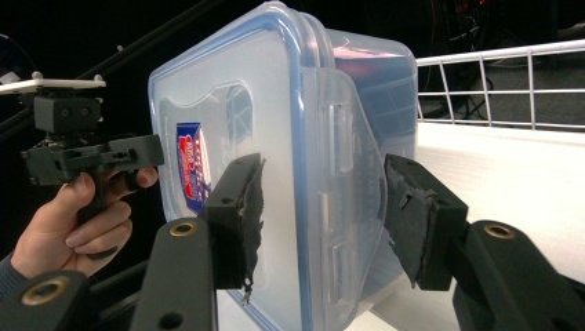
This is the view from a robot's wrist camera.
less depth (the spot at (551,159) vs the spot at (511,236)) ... the spot at (511,236)
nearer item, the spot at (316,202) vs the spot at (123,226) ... the spot at (316,202)
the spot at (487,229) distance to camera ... 0.068m
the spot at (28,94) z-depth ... 0.266m
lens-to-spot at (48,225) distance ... 0.250m
